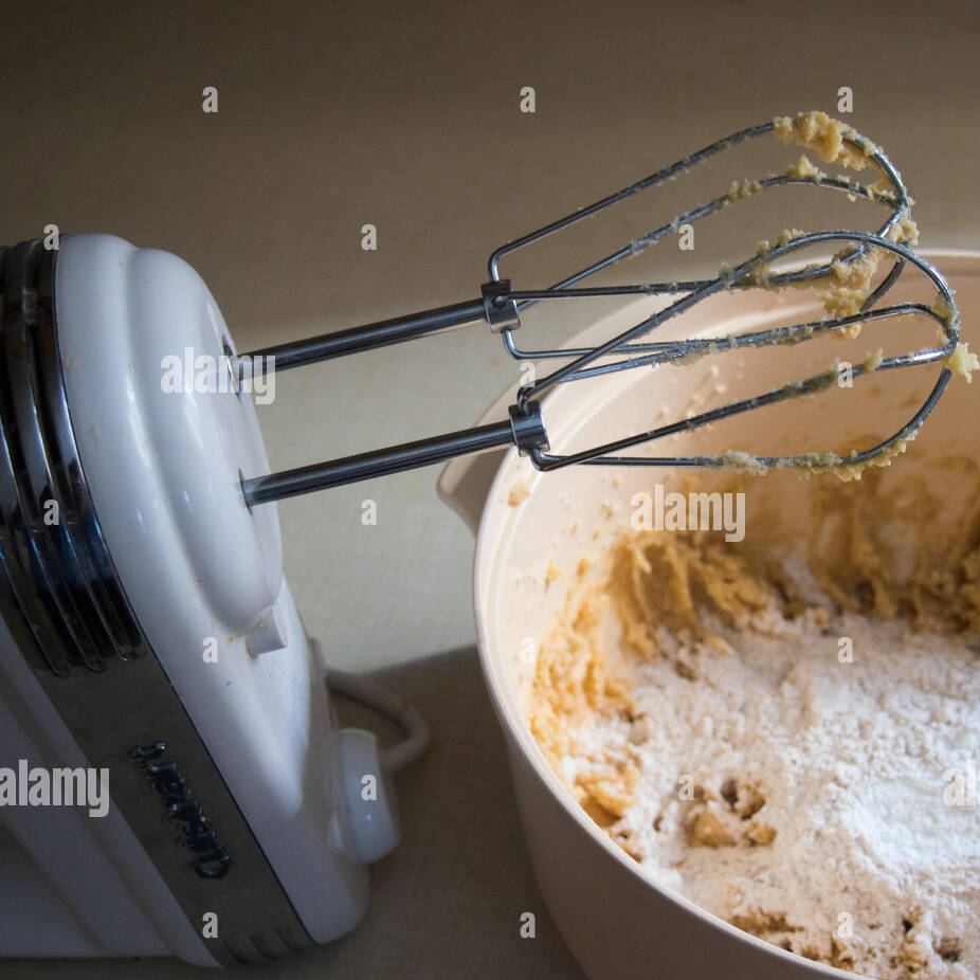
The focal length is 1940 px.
The distance between the lens and the beater at pixel <656, 349> is 18.5 inches.
